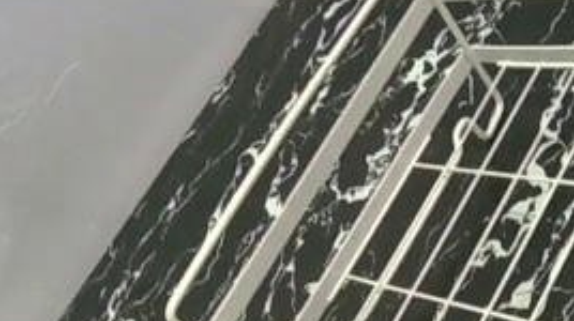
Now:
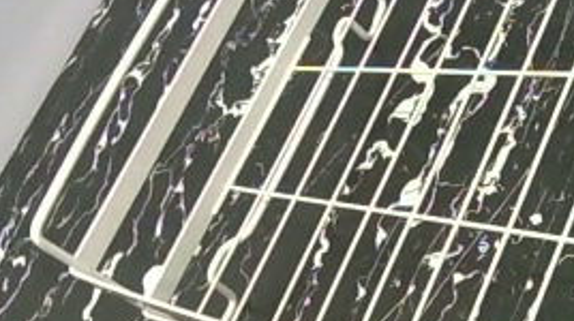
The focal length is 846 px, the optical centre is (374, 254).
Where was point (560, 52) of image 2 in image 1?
out of view
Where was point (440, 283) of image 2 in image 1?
out of view
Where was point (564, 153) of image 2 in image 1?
out of view
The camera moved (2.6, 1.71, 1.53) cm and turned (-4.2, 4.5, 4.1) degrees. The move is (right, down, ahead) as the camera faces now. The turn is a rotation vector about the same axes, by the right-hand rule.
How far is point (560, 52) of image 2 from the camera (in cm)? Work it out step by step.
Match in image 1: out of view, so can't triangulate
Estimated depth ≈ 46.3 cm
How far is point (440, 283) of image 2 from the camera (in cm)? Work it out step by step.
Match in image 1: out of view, so can't triangulate
Estimated depth ≈ 43.5 cm
